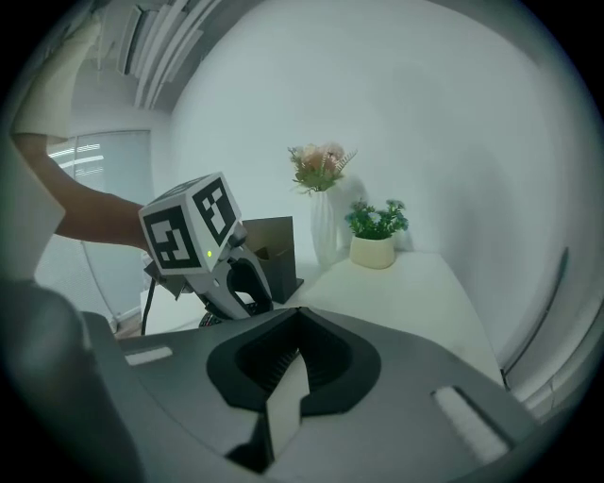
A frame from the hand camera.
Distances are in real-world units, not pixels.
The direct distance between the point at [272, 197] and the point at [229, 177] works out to 38 cm.
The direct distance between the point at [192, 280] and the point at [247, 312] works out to 8 cm.
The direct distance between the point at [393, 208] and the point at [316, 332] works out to 40 cm.
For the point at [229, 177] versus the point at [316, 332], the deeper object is the point at [229, 177].
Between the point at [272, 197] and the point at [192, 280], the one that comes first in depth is the point at [192, 280].
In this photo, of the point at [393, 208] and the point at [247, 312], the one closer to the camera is the point at [247, 312].
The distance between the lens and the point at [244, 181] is 73 cm.
